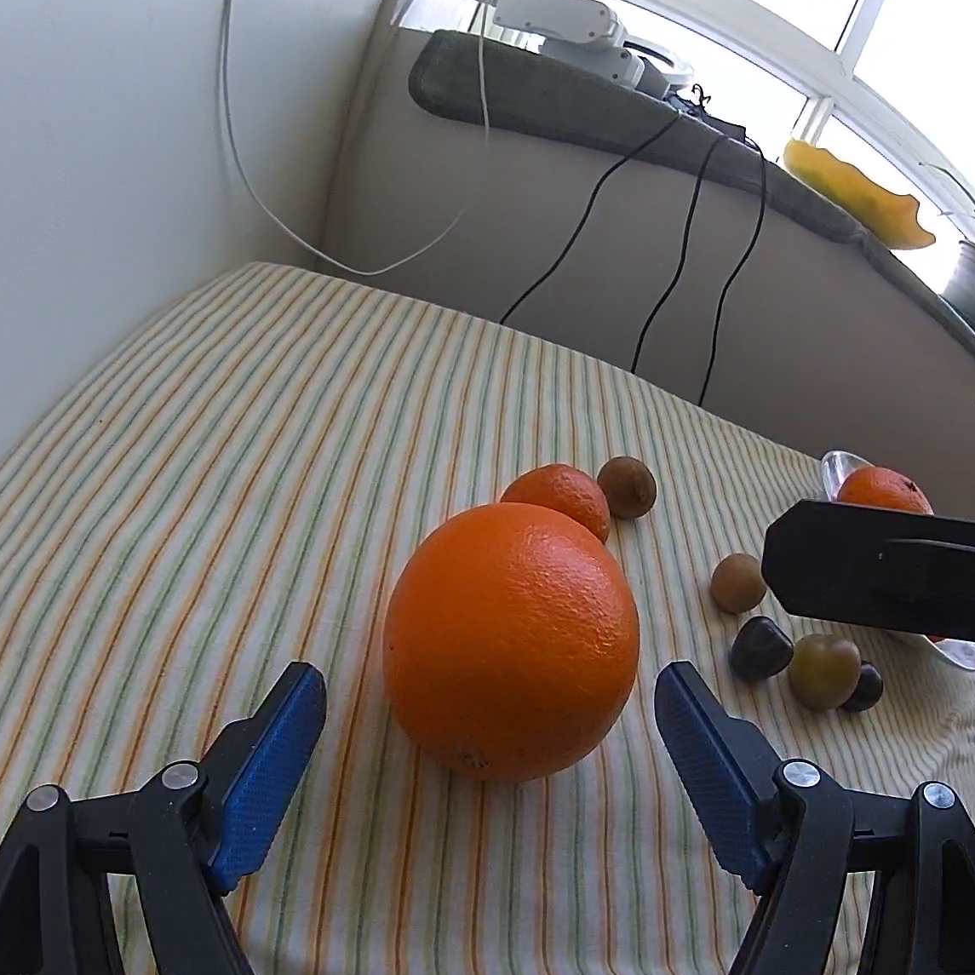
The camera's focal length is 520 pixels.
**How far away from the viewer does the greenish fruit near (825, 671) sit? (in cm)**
Depth: 17.6 cm.

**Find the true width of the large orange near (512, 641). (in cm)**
Something like 5.8 cm.

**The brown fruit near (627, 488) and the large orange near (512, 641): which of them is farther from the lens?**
Probably the brown fruit.

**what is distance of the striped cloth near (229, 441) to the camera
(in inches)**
It's 7.2 in away.

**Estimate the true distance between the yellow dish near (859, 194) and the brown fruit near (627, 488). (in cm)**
I get 45.0 cm.

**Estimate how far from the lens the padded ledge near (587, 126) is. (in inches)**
I'd estimate 12.9 in.

